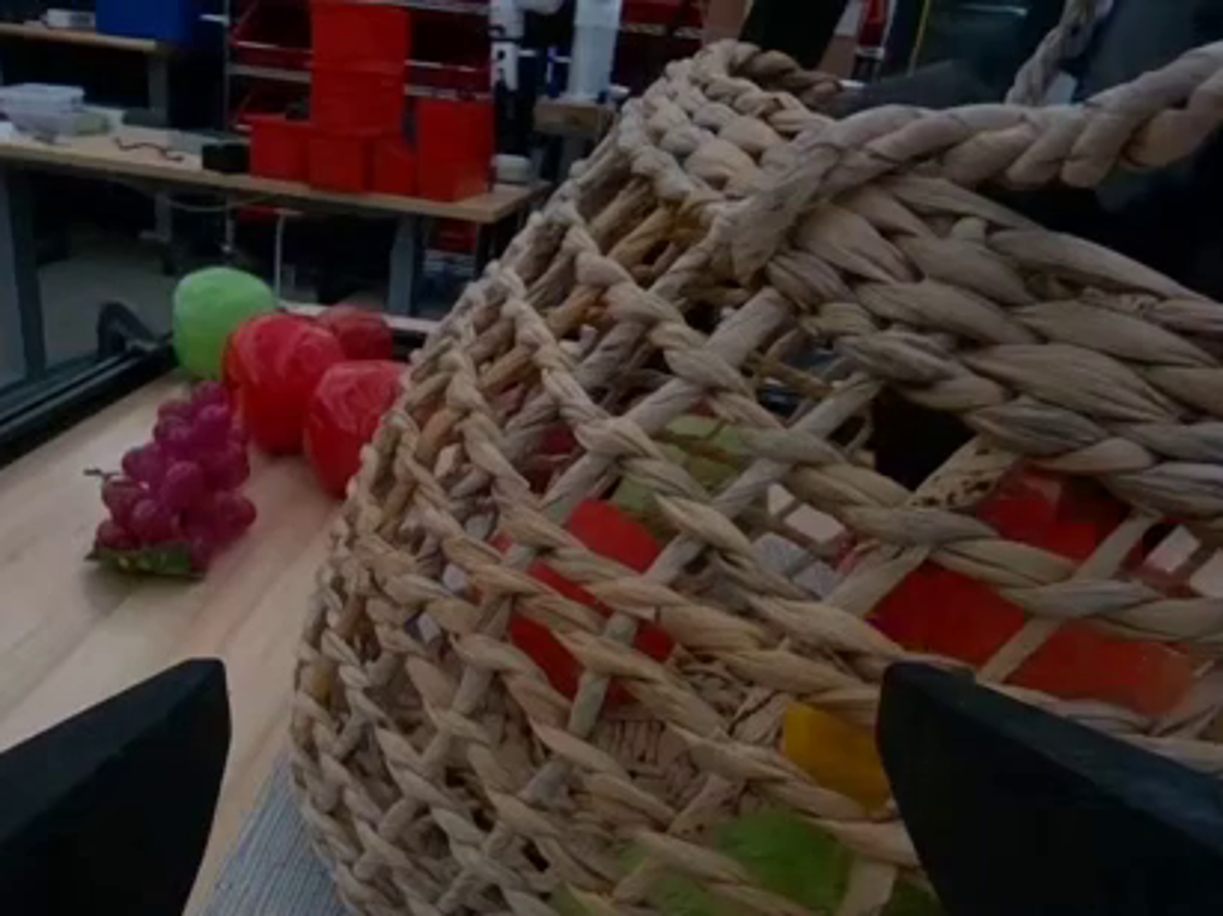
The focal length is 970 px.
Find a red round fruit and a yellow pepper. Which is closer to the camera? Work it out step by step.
Red round fruit: at (361, 388), depth ≈ 53.2 cm
Yellow pepper: at (828, 744), depth ≈ 15.1 cm
Comparison: 15.1 < 53.2
Answer: yellow pepper
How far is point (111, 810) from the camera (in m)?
0.079
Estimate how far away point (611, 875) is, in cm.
17.6
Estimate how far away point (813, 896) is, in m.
0.159
